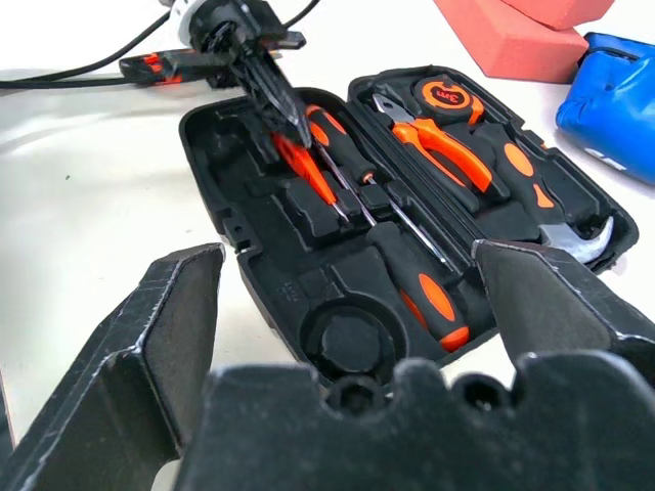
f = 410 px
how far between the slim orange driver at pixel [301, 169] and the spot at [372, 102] approximately 11.8 cm
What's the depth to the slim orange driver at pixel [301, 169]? approximately 29.2 cm
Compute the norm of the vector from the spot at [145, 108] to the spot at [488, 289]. approximately 32.3 cm
